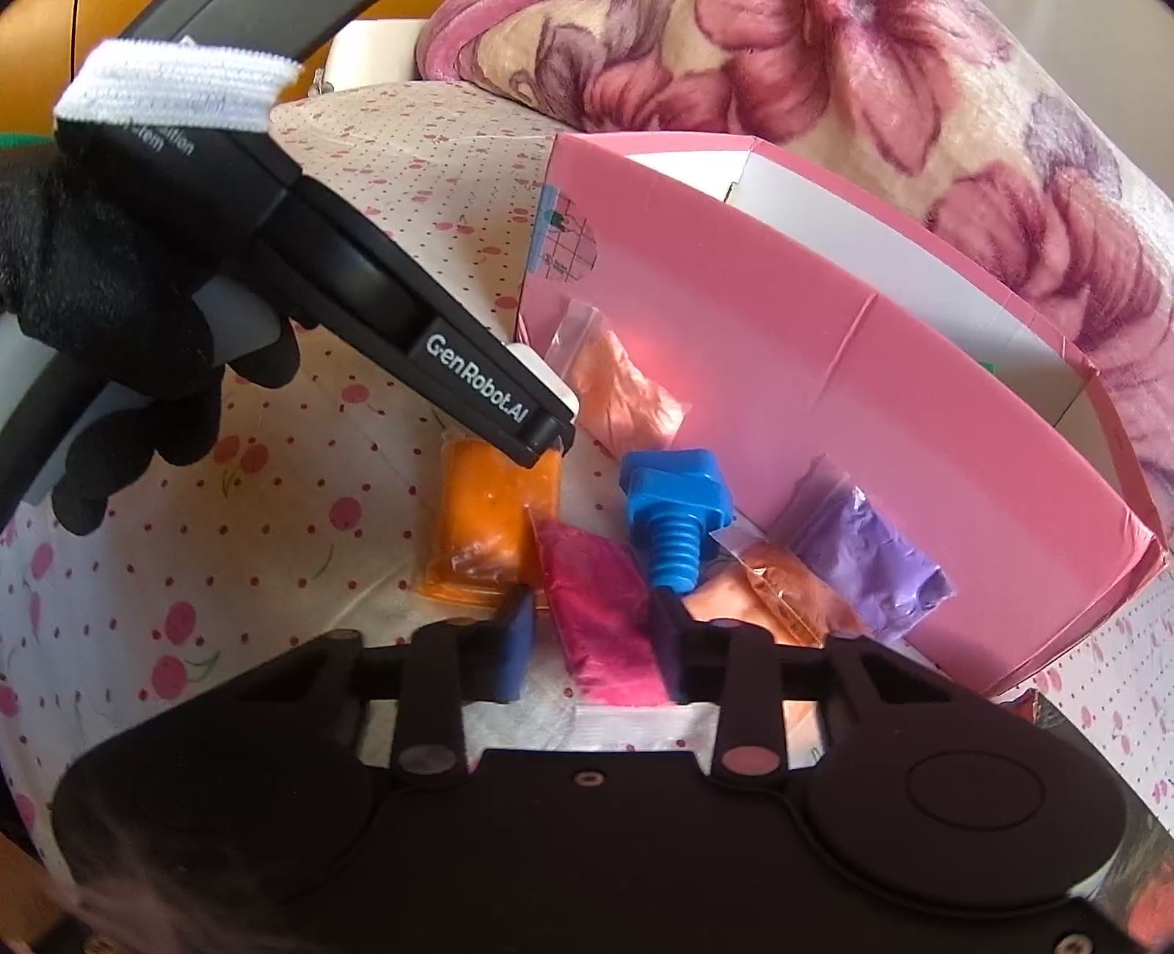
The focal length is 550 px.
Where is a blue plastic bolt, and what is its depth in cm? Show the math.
Pixel: (679, 494)
Endpoints: (668, 450), (694, 588)
Span in pixels = √((694 − 668)² + (588 − 450)²) = 140 px
Physical span ≈ 4.7 cm
Distance = focal length × physical span / span in pixels = 550 × 4.7 / 140 = 18.5 cm
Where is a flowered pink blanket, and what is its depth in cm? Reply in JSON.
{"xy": [919, 100], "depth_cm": 34.0}
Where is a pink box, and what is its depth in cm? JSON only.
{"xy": [808, 319], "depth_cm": 16.0}
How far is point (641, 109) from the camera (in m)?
0.51
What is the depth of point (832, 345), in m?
0.16
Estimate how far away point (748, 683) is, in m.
0.07
